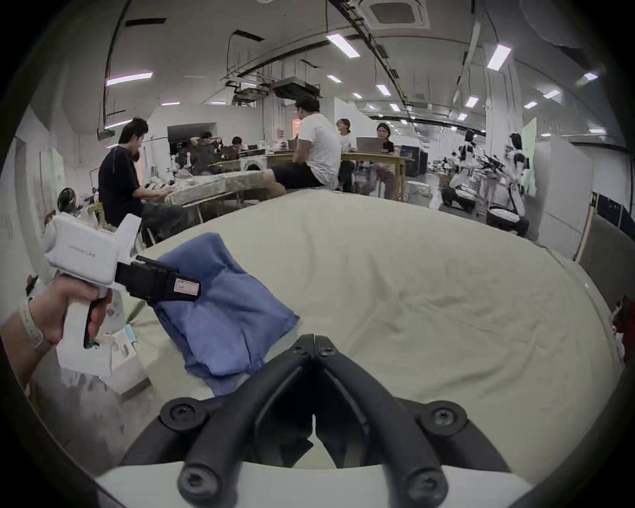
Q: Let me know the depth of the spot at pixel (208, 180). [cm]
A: 141 centimeters
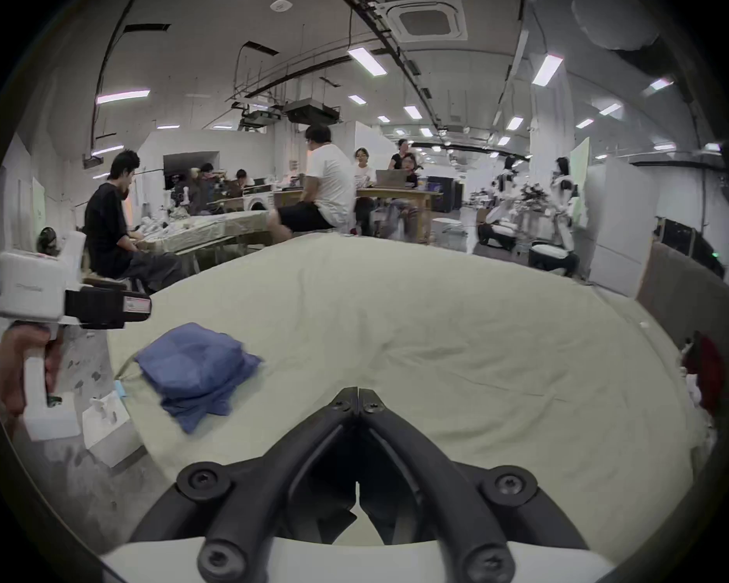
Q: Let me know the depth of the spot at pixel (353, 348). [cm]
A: 38 centimeters
